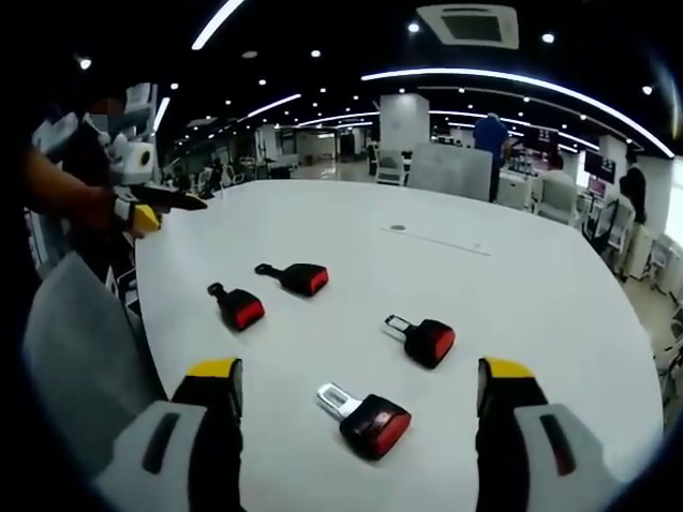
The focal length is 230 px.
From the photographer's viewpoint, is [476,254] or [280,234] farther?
[280,234]

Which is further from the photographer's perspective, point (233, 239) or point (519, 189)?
point (519, 189)

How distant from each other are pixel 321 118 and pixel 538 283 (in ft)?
22.82

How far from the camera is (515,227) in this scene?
60.1cm

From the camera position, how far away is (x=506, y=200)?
2.11m

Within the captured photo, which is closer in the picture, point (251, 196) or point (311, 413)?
point (311, 413)

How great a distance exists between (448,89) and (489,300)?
19.163ft

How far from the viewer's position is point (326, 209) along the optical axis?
30.95 inches

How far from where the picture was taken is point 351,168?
5516 millimetres

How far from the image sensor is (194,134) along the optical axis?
4601 mm

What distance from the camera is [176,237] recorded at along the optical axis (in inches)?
25.94

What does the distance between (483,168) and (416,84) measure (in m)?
4.87

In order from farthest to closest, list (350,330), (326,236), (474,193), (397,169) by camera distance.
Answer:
(397,169) > (474,193) > (326,236) > (350,330)

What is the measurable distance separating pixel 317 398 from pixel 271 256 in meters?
0.34

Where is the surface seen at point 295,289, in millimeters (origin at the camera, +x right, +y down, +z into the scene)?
(-74, 54, 354)

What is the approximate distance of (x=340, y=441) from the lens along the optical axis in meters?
0.15

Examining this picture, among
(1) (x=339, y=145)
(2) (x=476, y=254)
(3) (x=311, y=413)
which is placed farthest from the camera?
(1) (x=339, y=145)

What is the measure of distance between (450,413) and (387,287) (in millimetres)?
222

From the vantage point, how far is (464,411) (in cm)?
15.5

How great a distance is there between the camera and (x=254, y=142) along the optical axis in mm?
5530

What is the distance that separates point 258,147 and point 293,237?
6249 mm

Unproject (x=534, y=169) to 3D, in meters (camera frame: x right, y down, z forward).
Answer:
(3.071, -1.421, 2.427)

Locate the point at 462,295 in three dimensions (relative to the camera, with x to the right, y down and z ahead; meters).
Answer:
(0.193, 0.062, 0.320)
